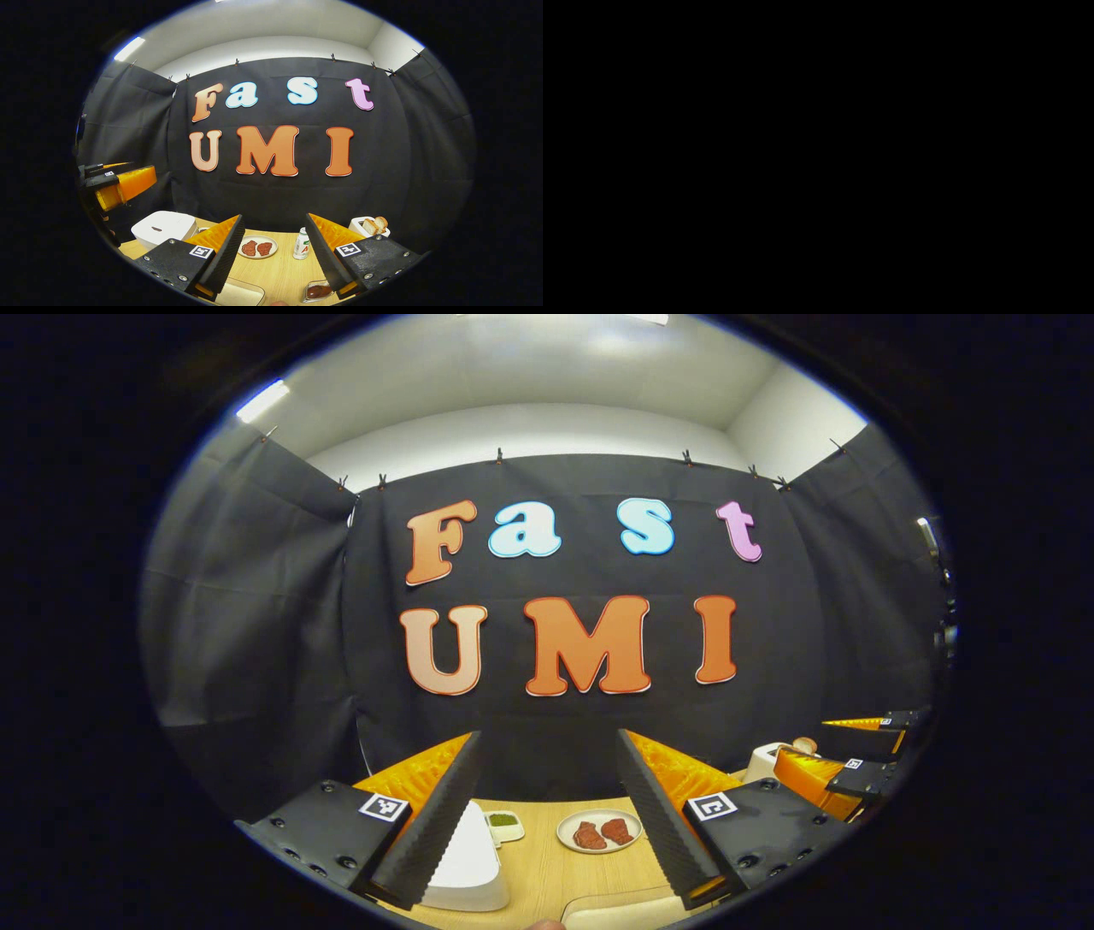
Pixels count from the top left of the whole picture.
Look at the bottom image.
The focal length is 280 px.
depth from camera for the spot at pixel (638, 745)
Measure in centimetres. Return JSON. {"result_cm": 12.3}
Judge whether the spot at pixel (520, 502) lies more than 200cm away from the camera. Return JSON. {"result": false}
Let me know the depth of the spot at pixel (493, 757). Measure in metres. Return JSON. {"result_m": 0.744}
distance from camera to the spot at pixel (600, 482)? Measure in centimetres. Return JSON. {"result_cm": 81.3}
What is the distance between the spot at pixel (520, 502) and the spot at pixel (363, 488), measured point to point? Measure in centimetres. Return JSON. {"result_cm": 85.6}
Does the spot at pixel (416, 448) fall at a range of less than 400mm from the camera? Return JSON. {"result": false}
